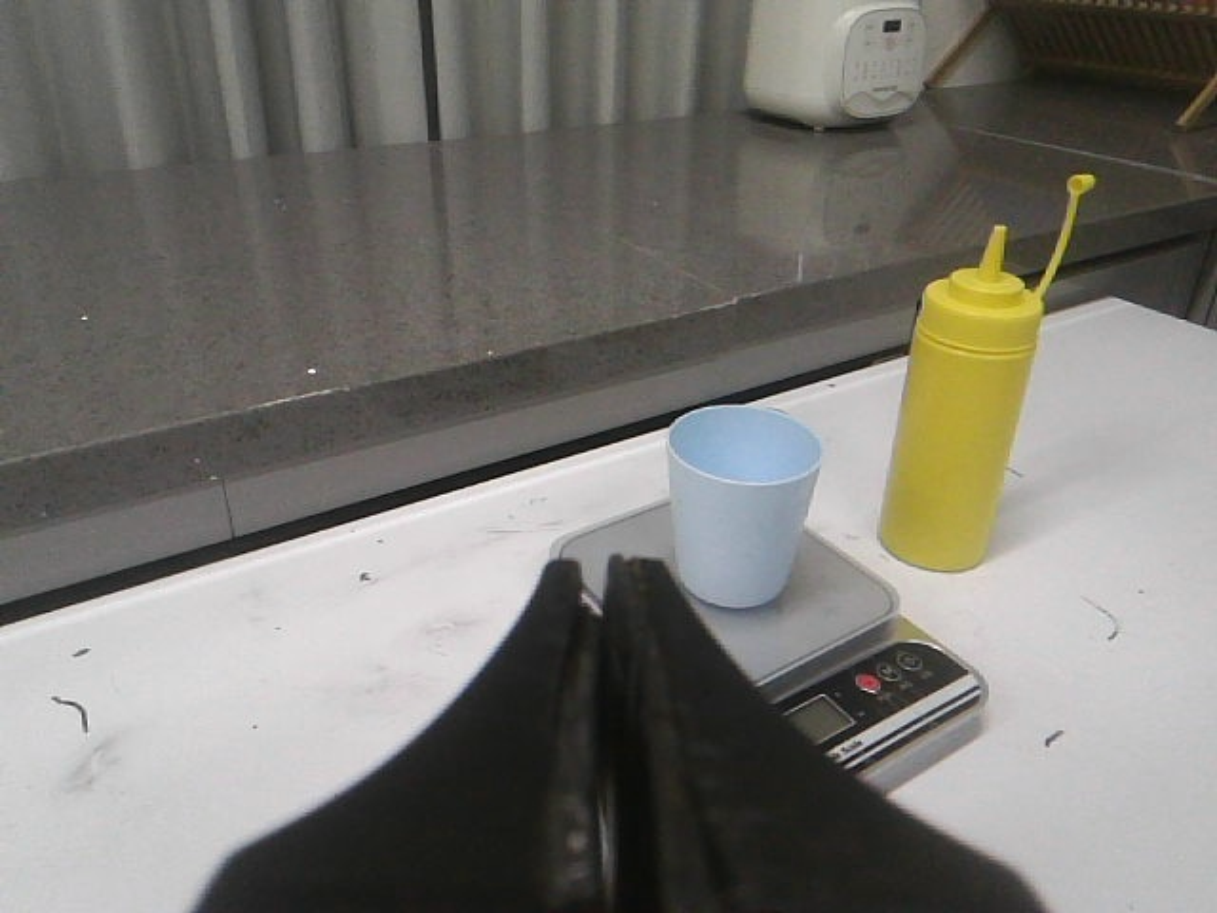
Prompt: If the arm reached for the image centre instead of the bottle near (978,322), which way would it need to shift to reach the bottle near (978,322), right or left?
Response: right

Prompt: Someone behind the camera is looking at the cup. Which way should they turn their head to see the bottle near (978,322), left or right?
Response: right

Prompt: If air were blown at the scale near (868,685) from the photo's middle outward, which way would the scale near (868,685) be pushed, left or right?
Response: right

